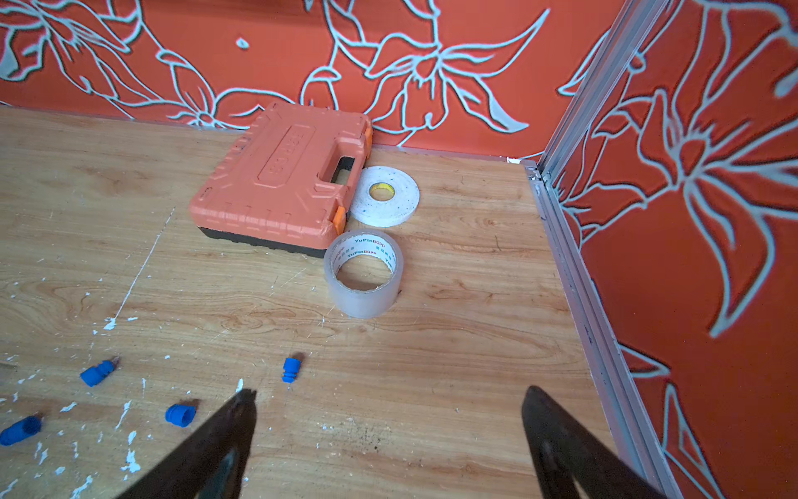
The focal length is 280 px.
Q: Is the left half of the image free of the part of the orange plastic case at x=270, y=200?
A: no
Q: If the image were cropped to keep only x >= width / 2, would the part of the orange plastic case at x=270, y=200 be cut out?
A: yes
Q: To bring the blue stopper at x=181, y=414 within the gripper's grasp, should the gripper travel toward the camera image's right side?
A: no
Q: If one sentence says the blue stopper at x=181, y=414 is not left of centre and another says the blue stopper at x=181, y=414 is not right of centre, which sentence is correct, the first or the second?
A: the second
